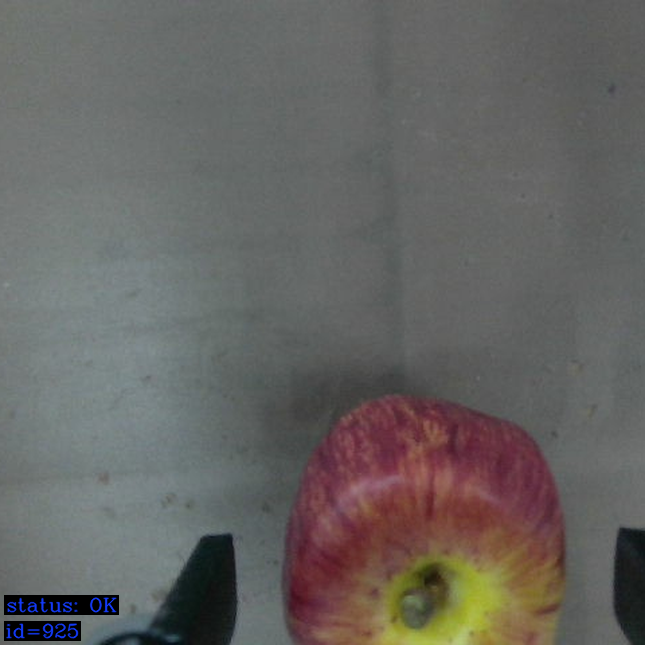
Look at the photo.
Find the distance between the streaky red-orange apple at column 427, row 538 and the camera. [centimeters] Looks like 11.8 cm.
